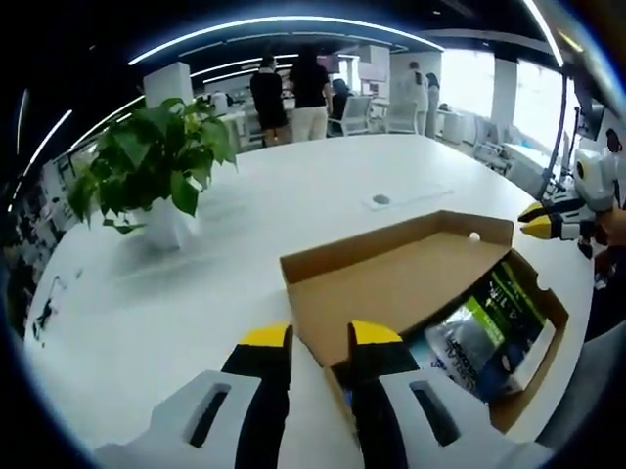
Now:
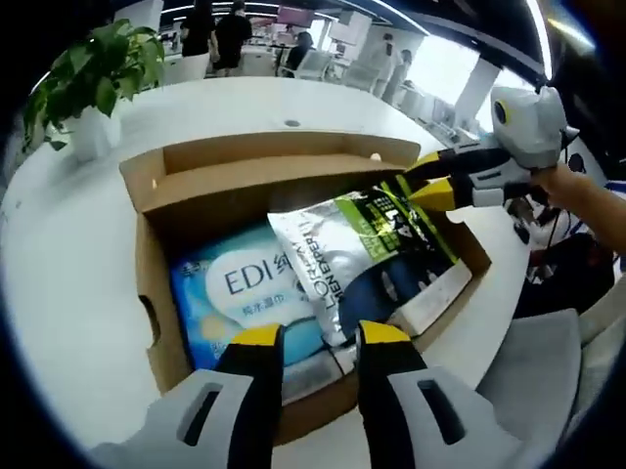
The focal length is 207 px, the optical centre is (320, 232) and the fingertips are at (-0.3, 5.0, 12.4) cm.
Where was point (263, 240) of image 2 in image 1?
[421, 352]
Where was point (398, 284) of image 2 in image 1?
[510, 358]
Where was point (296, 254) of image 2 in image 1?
[448, 358]
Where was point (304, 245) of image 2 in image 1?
[452, 350]
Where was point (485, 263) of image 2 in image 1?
[564, 316]
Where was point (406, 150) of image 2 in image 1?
[503, 229]
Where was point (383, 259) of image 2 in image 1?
[501, 343]
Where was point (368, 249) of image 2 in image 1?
[492, 340]
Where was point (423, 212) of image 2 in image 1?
[522, 289]
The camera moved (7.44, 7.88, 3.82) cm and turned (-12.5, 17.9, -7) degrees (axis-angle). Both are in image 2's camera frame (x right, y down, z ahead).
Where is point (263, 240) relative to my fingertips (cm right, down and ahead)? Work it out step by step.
Match in image 1: (421, 352)
Lens distortion: too large to triangulate
Estimated depth ≈ 16.3 cm
Right of the camera = (x - centre x) · depth / focal length = (263 - 320) · 16.3 / 207 = -4.5 cm
Down from the camera = (y - centre y) · depth / focal length = (240 - 232) · 16.3 / 207 = 0.6 cm
Offset = (right, down, depth) - fingertips = (-4.5, 0.6, 16.3) - (-0.3, 5.0, 12.4) = (-4.2, -4.4, 3.9) cm
Is that point where the fingertips would close? no
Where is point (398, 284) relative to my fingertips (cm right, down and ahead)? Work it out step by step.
Match in image 1: (510, 358)
Lens distortion: too large to triangulate
Estimated depth ≈ 15.9 cm
Right of the camera ≈ 6.4 cm
Down from the camera ≈ 4.3 cm
Offset = (right, down, depth) - fingertips = (6.4, 4.3, 15.9) - (-0.3, 5.0, 12.4) = (6.7, -0.7, 3.5) cm
Is that point where the fingertips would close? no
